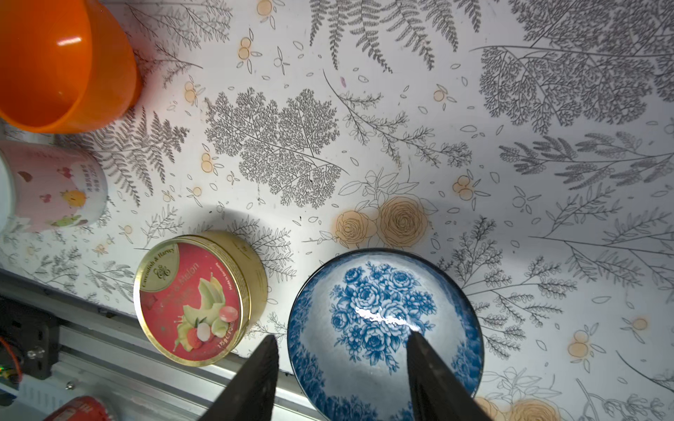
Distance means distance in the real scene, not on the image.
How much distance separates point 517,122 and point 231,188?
0.763ft

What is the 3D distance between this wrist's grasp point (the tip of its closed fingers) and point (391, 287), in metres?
0.100

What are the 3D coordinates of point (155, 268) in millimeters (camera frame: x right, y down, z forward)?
(-146, 42, 186)

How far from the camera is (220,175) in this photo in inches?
8.37

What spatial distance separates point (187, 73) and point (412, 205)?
224 mm

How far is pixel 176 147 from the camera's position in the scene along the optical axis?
0.218 metres

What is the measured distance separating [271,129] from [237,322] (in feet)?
0.481

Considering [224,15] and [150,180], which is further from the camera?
[150,180]

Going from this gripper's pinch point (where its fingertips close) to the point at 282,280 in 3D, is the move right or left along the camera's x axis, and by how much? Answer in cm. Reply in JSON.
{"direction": "left", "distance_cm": 5.3}

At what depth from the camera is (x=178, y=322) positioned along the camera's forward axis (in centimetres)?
18.8

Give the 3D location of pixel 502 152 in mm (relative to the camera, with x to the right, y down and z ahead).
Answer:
(119, -41, 173)

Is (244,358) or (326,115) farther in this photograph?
(244,358)

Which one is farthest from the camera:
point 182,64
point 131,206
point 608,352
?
point 131,206

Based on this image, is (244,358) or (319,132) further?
(244,358)

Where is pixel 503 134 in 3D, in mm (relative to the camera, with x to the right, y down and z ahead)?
(119, -53, 172)

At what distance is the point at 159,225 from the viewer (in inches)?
9.00

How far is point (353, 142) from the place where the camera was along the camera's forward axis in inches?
7.49

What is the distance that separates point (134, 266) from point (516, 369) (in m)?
0.356

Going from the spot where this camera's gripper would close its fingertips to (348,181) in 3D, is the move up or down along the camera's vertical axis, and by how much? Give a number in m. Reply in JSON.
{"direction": "up", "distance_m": 0.074}

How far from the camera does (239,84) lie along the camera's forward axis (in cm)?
20.2

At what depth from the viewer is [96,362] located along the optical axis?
0.258 metres

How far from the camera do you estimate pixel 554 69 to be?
16.3 centimetres

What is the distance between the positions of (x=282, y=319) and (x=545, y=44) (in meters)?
0.284

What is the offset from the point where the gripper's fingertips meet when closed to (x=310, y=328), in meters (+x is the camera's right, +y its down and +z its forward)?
(-0.022, 0.027, 0.073)

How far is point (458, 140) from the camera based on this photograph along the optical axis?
177mm

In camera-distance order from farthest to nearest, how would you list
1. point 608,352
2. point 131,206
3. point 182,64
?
1. point 131,206
2. point 182,64
3. point 608,352

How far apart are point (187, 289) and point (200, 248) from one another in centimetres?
3.4
